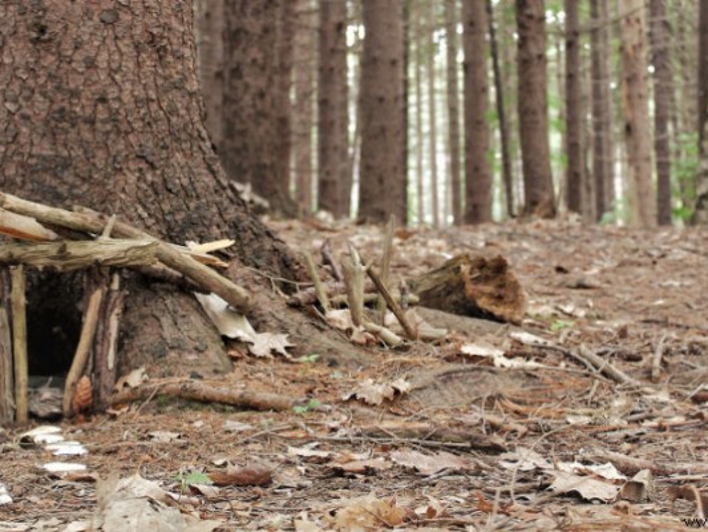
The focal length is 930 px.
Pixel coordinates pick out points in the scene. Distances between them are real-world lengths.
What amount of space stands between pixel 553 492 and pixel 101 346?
1912mm

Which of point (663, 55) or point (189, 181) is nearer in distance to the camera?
point (189, 181)

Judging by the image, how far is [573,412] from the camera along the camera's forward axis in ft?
12.1

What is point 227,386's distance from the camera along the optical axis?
3680 mm

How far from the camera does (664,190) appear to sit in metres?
17.0

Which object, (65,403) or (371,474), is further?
(65,403)

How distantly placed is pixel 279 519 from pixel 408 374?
1603 mm

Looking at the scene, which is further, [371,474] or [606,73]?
[606,73]

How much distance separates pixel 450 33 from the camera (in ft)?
77.1

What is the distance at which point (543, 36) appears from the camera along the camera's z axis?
1137cm

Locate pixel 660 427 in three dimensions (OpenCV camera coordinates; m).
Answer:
(1.12, 0.59, 3.50)

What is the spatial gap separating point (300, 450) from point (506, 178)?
14.4 meters

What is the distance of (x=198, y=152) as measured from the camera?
4.38 m

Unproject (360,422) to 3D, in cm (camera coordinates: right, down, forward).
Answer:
(2, 57, 341)

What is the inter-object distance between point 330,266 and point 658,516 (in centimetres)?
294

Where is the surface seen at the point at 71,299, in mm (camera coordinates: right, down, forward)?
(-1258, 151, 4072)

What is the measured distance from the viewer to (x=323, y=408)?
11.5 ft

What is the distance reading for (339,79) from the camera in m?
14.8

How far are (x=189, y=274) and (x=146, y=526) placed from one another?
184cm

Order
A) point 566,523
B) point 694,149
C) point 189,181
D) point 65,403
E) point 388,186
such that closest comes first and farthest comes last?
point 566,523 < point 65,403 < point 189,181 < point 388,186 < point 694,149

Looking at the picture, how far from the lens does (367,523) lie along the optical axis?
235 cm

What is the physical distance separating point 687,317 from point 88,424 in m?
3.84

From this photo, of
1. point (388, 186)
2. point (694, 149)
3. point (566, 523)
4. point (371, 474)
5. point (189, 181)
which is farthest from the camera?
point (694, 149)
